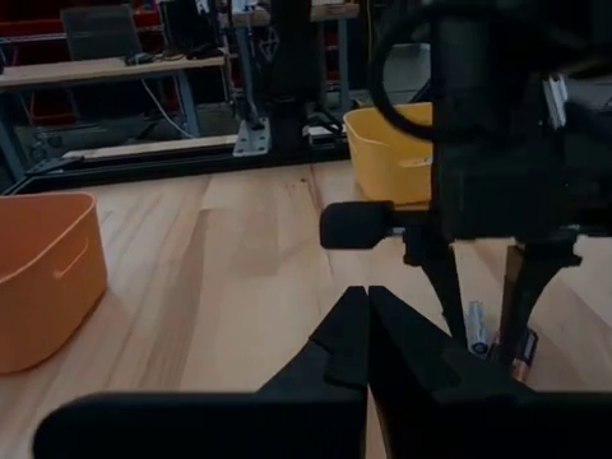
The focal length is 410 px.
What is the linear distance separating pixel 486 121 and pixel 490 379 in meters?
0.17

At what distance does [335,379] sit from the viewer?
60mm

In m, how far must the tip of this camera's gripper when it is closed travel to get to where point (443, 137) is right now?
0.13

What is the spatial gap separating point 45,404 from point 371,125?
43.7 cm

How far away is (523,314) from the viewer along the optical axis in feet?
0.74

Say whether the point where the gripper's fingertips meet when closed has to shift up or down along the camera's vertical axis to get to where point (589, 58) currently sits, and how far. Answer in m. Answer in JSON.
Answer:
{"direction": "up", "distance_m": 0.090}

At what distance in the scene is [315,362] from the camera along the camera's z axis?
0.215ft

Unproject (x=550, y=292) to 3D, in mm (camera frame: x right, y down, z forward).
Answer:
(191, 49, 312)

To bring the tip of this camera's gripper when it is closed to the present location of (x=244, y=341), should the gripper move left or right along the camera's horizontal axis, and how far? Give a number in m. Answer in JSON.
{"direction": "left", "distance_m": 0.060}

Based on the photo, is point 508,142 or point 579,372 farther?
point 579,372

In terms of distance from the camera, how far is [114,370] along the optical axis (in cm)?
28.8

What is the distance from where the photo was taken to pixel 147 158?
0.62 metres

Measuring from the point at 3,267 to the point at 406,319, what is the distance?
425 millimetres

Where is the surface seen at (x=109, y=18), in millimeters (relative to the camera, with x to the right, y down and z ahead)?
(-1375, -1476, 2945)

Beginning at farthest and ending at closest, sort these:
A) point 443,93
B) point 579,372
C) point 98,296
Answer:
point 98,296 → point 579,372 → point 443,93

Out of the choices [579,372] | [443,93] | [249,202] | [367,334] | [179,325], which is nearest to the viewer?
[367,334]

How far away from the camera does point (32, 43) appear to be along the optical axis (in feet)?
10.37

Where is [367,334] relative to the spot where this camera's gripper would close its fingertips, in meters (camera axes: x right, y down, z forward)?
(-0.004, -0.001, -0.032)

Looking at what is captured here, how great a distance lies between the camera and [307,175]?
0.56m

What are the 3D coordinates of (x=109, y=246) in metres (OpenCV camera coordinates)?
(-0.205, 0.018, 0.440)

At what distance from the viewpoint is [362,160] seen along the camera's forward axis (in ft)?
1.49

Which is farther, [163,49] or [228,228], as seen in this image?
[163,49]

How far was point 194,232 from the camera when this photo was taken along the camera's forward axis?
0.45m

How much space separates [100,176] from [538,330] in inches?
22.58

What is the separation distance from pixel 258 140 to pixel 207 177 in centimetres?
10.3

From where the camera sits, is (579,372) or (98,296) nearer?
(579,372)

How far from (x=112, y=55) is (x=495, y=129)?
338.8 centimetres
